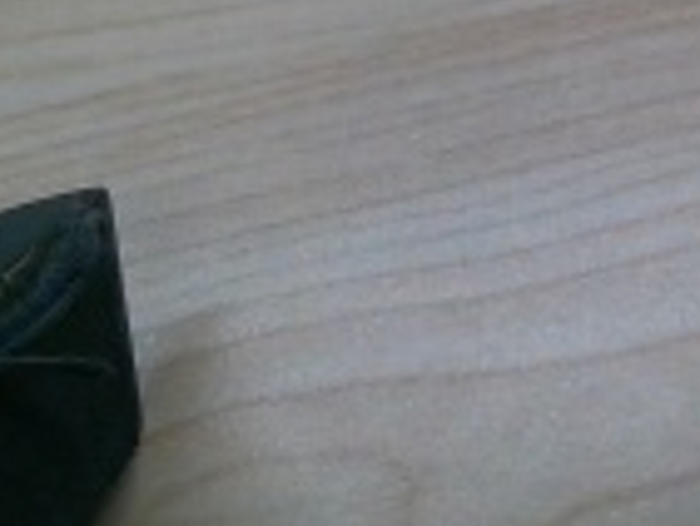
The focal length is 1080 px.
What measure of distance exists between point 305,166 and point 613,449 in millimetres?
40

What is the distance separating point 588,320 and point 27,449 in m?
0.048

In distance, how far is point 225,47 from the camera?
114 millimetres

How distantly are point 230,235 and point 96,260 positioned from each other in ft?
0.083

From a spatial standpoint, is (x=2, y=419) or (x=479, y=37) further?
(x=479, y=37)

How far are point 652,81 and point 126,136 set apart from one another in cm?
5.3

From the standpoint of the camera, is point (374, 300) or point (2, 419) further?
point (374, 300)

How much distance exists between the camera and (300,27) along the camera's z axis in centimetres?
11.3

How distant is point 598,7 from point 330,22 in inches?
1.10

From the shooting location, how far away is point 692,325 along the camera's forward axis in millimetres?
95

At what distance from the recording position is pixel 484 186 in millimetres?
103

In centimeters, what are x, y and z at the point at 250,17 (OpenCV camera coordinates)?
(-1.0, -2.6, 11.5)

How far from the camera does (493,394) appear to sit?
96 mm

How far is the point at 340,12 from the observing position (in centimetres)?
11.3

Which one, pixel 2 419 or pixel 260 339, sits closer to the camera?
pixel 2 419

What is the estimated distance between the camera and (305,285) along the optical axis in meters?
0.103

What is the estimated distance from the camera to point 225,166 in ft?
0.357

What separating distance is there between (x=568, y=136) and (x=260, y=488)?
43 millimetres

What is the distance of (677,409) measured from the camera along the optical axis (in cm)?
9.2

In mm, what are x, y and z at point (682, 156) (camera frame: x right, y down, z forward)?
(32, -10, 101)

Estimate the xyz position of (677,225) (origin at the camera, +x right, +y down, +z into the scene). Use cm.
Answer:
(3.1, -0.3, 9.8)
